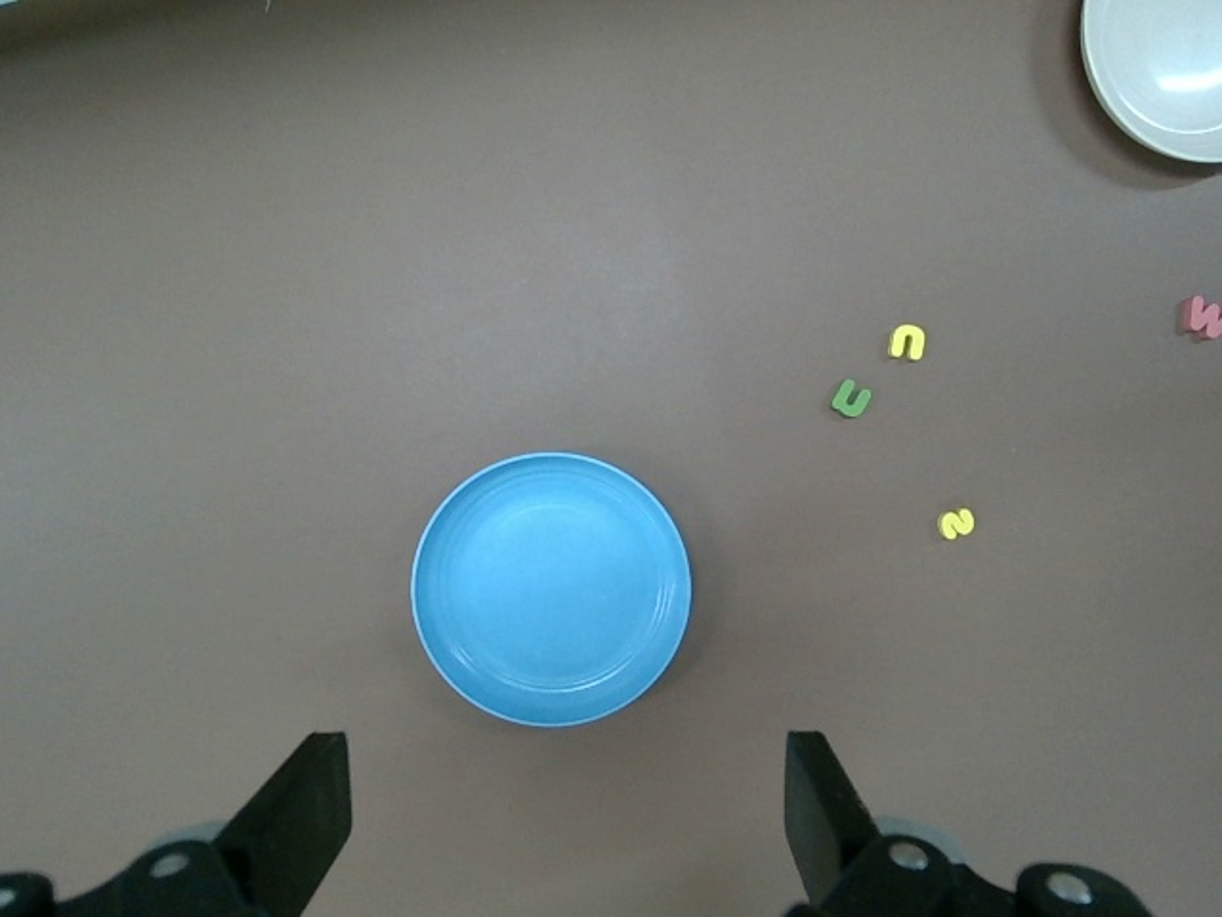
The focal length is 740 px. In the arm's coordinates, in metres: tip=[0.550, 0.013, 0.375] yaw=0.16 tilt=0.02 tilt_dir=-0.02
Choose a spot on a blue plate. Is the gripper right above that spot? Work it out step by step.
Blue plate: at (548, 574)
Spot straight below the gripper: (593, 505)
Gap right in the picture ≈ -0.033 m
Gap up in the picture ≈ -0.050 m
Picture right, in the arm's axes = (cos(yaw), sin(yaw)) = (cos(0.16), sin(0.16)) = (0.987, 0.159)
Picture up, in the arm's axes = (-sin(yaw), cos(yaw)) = (-0.159, 0.987)
Move = gap right · picture right + gap up · picture up = -0.033 · (0.987, 0.159) + (-0.050) · (-0.159, 0.987) = (-0.025, -0.055) m
Goal = tip + move = (0.550, 0.013) + (-0.025, -0.055) = (0.525, -0.042) m
Length of the move = √((-0.025)² + (-0.055)²) = 0.060 m
Lined up (within 0.02 m)? 0.060 ≥ 0.02, so no
